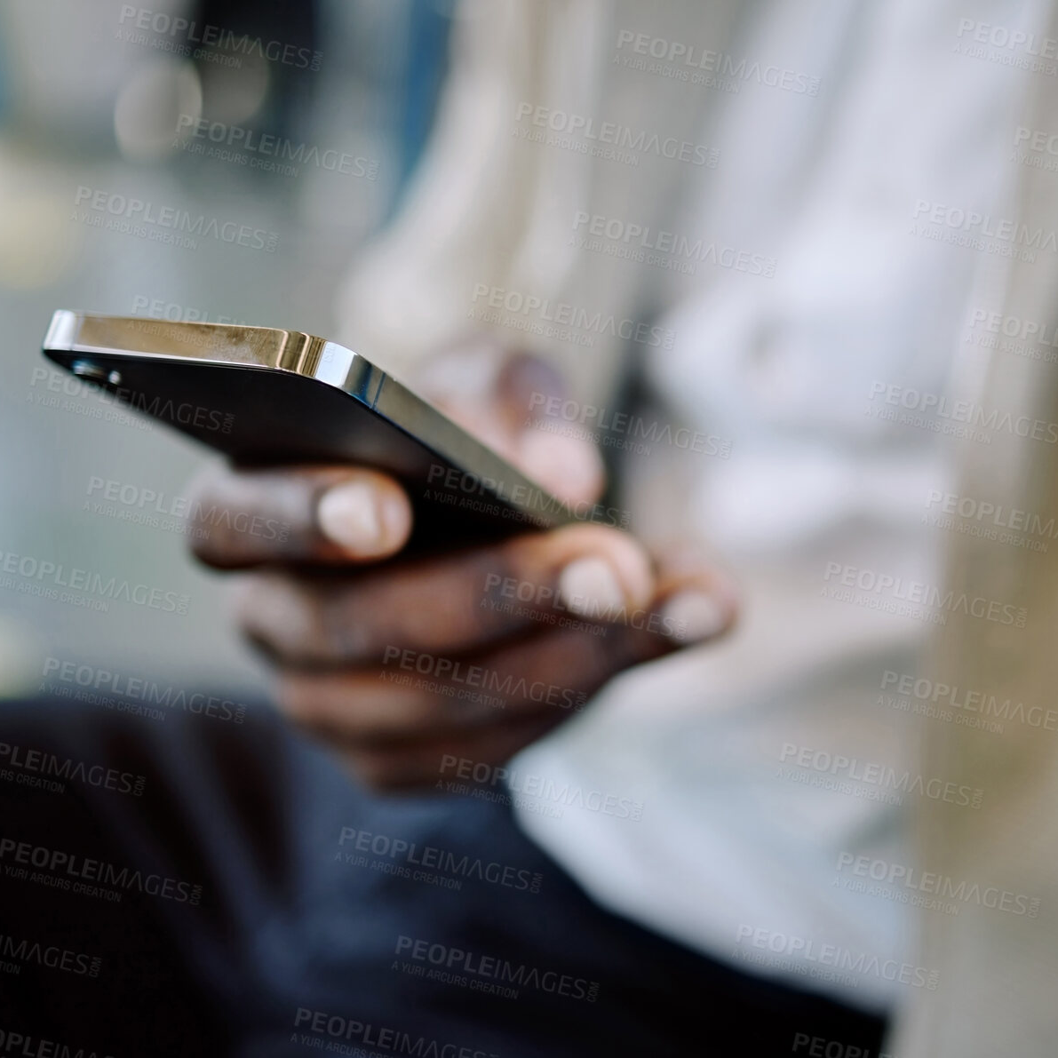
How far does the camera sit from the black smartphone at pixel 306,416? I'd estimate 0.223m.
